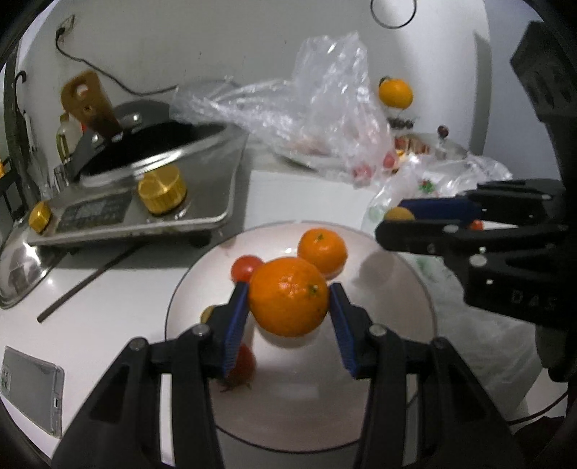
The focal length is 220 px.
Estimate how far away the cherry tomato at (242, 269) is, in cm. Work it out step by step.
Physical span ≈ 2.5 cm
Edges: (233, 281), (254, 255)
Apparent span = √((254 - 233)² + (281 - 255)²) = 33 px
Depth = focal length · physical span / apparent span = 220 · 2.5 / 33 = 16.7 cm
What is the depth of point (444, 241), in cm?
7.9
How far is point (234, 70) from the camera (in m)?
0.454
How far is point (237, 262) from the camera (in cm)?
16.4
